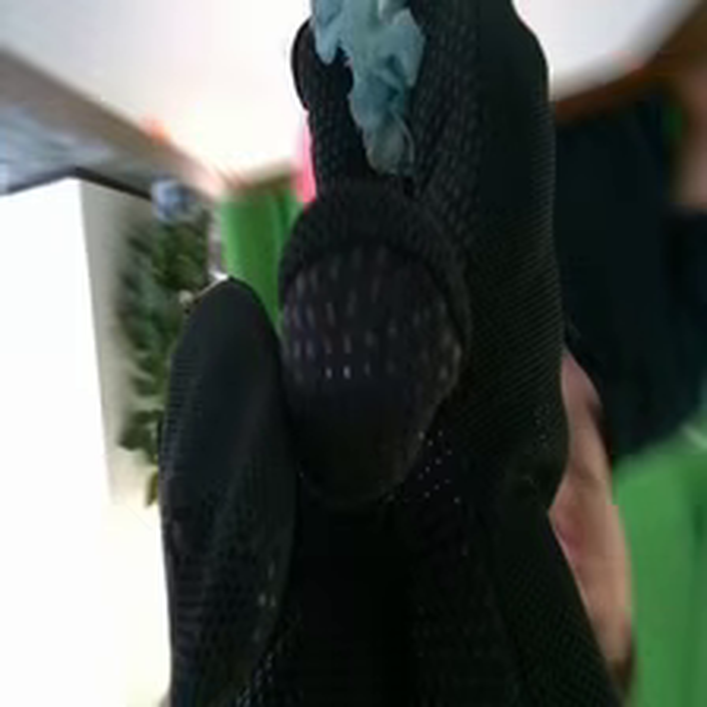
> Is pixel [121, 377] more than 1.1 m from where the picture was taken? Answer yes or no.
yes
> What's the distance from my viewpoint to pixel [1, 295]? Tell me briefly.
About 2.40 m from the camera.
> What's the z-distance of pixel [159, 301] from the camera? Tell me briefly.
Roughly 2.63 m.
